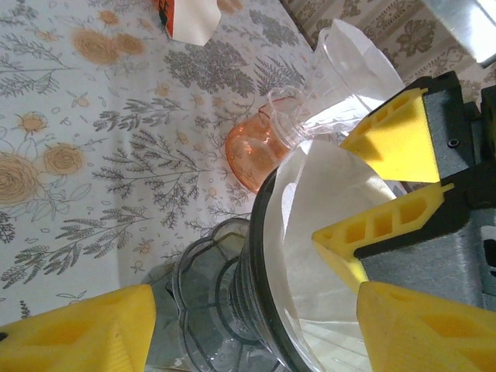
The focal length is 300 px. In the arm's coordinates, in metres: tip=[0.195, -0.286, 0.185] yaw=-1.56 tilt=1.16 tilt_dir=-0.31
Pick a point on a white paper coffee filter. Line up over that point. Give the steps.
White paper coffee filter: at (326, 185)
Going straight down, the gripper lands at: (111, 350)
Offset right in the image ≈ 0.046 m
Offset up in the image ≈ 0.061 m
Image right, in the arm's axes = (cos(yaw), sin(yaw)) = (cos(-1.56), sin(-1.56)) = (0.011, -1.000)
Image up, in the arm's axes = (-sin(yaw), cos(yaw)) = (1.000, 0.011)
Move = offset right × image right + offset up × image up = 0.046 × (0.011, -1.000) + 0.061 × (1.000, 0.011) = (0.062, -0.045) m
Target = tip + move = (0.195, -0.286) + (0.062, -0.045) = (0.257, -0.331) m
Length of the move = √(0.062² + (-0.045)²) = 0.077 m
Lined up before the move (within 0.02 m)? 0.077 ≥ 0.02, so no
